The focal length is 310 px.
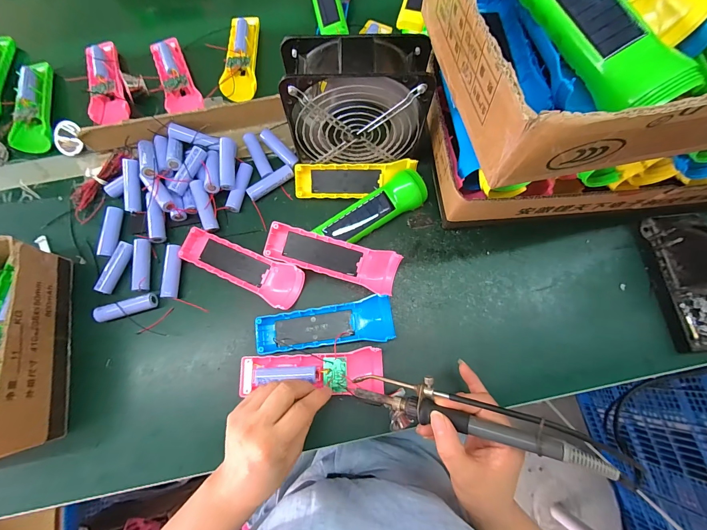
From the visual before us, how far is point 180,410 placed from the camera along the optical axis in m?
0.344

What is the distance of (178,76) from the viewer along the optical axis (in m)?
0.445

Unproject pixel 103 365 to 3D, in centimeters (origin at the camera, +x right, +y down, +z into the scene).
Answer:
(-29.4, 11.8, 36.1)

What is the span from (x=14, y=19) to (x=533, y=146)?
1.163 m

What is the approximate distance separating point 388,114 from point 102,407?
1.491 feet

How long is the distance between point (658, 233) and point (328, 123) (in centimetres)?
40.8

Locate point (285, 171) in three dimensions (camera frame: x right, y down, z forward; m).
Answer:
(-0.089, -0.123, 0.405)

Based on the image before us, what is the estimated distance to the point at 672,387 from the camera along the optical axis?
0.687 m

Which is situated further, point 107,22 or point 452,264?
point 107,22

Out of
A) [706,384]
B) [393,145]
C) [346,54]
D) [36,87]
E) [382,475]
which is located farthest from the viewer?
[706,384]

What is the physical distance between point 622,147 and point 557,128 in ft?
0.226

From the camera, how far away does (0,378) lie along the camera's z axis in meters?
0.280

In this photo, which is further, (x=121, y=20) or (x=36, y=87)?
(x=121, y=20)

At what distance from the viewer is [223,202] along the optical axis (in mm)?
400

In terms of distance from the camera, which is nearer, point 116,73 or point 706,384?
point 116,73

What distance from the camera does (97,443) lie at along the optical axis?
33.9 cm

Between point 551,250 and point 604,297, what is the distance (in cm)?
8.1

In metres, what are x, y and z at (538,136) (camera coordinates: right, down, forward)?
(0.110, -0.077, 0.184)

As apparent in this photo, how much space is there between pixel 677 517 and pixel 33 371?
4.142 ft

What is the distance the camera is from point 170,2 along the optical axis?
25.81 inches

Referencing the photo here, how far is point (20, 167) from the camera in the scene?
0.444m

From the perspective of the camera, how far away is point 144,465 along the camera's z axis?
1.091 ft

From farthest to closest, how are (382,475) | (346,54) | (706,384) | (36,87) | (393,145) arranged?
(706,384)
(36,87)
(393,145)
(382,475)
(346,54)
